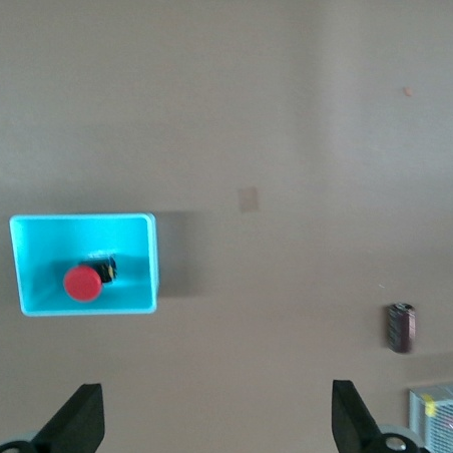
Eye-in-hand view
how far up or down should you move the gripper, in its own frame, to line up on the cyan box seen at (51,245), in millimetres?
Up by 35 millimetres.
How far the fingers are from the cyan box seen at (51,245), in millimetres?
About 389 millimetres.
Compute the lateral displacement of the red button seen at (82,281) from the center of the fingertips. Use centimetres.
Left by 16.1 centimetres.
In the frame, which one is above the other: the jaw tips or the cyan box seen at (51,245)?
The cyan box seen at (51,245).
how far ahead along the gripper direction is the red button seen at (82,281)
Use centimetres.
About 24.4 centimetres.
